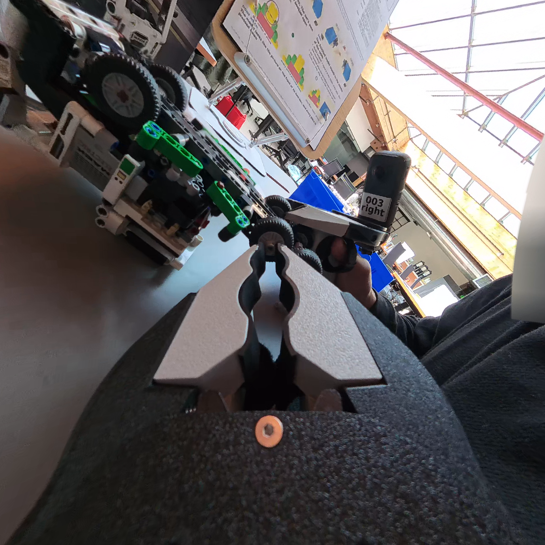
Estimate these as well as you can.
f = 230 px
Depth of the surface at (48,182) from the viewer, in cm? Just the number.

15.1

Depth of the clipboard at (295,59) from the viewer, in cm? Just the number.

44.7

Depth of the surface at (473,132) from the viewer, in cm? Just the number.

463.9

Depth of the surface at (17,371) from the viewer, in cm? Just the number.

9.6

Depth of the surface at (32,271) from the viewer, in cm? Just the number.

11.8

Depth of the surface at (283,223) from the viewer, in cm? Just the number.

15.3

